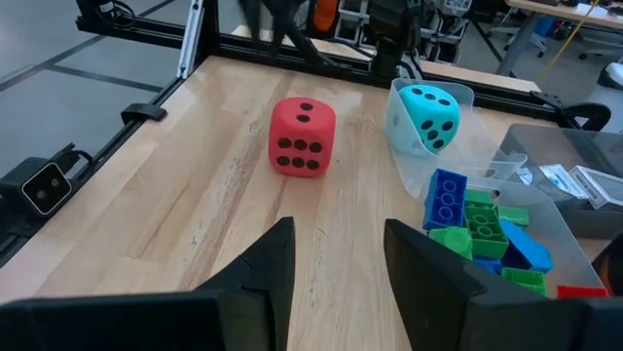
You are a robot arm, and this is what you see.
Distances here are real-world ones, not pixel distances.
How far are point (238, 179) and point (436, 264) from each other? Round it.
The direct distance between point (238, 179) and point (436, 264) works out to 14 inches.
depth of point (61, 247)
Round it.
From the lens, point (61, 247) is about 12 inches away.
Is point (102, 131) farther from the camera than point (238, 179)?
yes
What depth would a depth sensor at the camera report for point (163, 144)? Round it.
From the lens, point (163, 144) is about 17 inches away.
